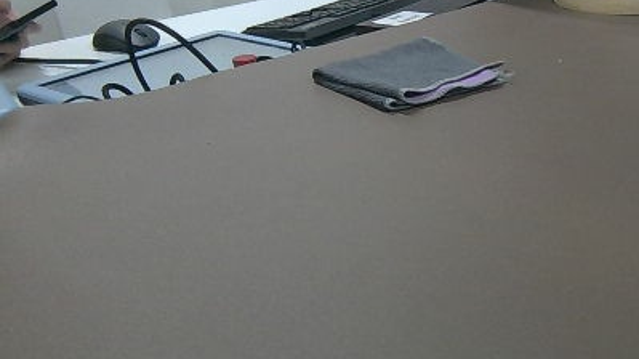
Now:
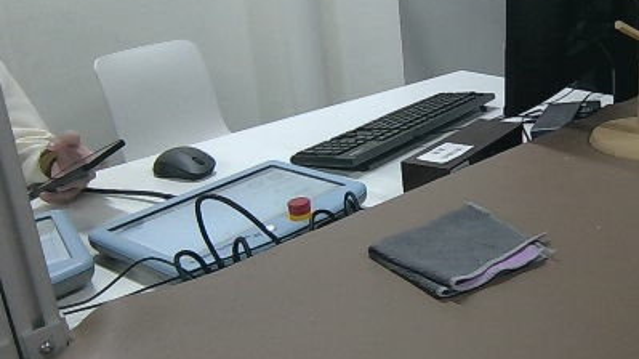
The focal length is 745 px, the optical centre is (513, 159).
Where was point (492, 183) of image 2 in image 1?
[449, 29]
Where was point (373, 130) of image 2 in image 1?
[330, 10]
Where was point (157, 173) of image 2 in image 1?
[97, 46]
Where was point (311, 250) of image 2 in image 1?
[251, 75]
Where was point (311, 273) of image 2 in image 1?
[249, 92]
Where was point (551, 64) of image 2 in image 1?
out of view
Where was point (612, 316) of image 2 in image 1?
[571, 123]
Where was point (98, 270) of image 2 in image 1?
hidden
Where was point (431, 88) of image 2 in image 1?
out of view
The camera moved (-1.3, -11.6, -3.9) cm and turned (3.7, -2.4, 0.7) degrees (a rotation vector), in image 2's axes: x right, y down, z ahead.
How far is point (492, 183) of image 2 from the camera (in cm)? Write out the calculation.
In image 1: (449, 29)
Lens distortion: small
With the camera's turn undone = (449, 29) rotated by (-3.7, 2.4, -0.7) degrees = (480, 79)
Parallax in y = 79 - 183 = -104 px
Pixels from centre = 79 - 159 = -80 px
Depth = (focal length * move down - pixels from centre * move ahead) / parallax = (745 * (-11.6) - (-80) * (-3.9)) / (-104) = (-8642 - 312) / (-104) = -8954 / (-104) = 86.1 cm
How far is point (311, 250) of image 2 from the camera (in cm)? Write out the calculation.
In image 1: (251, 75)
Lens distortion: small
With the camera's turn undone = (251, 75) rotated by (-3.7, 2.4, -0.7) degrees = (286, 127)
Parallax in y = 127 - 250 = -123 px
Pixels from centre = 127 - 159 = -32 px
Depth = (focal length * move down - pixels from centre * move ahead) / parallax = (745 * (-11.6) - (-32) * (-3.9)) / (-123) = (-8642 - 124.8) / (-123) = -8766.8 / (-123) = 71.3 cm
